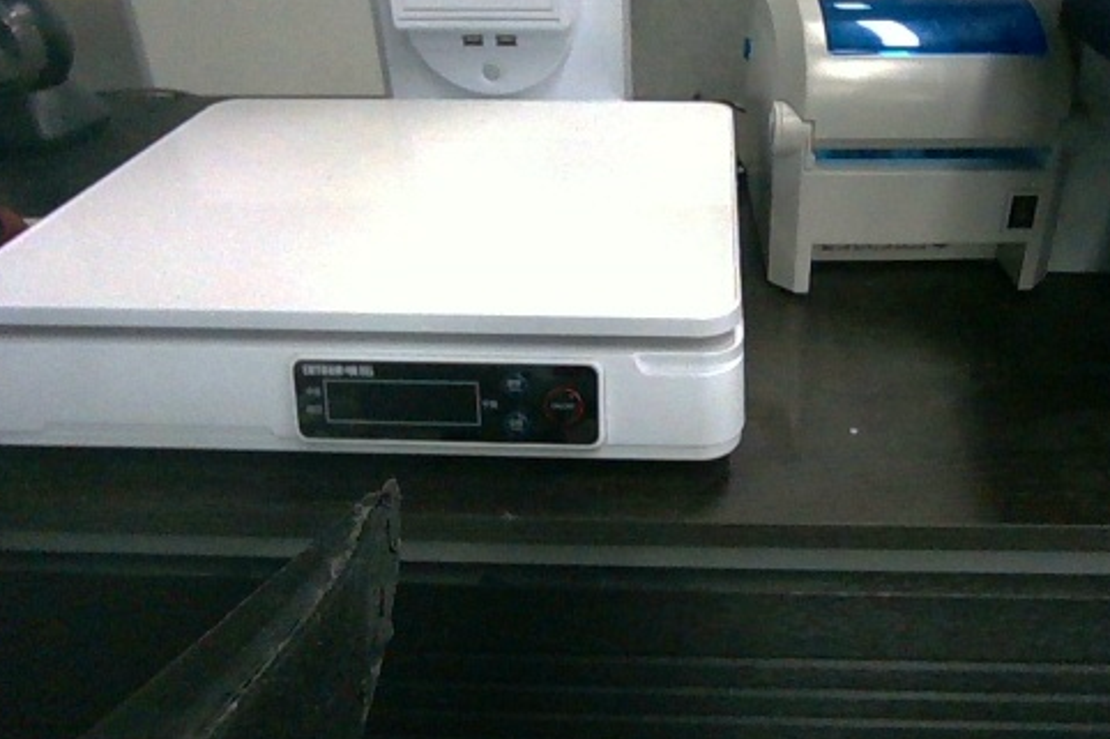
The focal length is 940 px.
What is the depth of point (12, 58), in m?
0.76
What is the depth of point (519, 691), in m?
0.45
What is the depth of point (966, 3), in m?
0.53
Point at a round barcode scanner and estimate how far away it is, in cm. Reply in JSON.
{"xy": [10, 58], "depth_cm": 76.4}
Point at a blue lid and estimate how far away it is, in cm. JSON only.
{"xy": [938, 21], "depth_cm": 52.1}
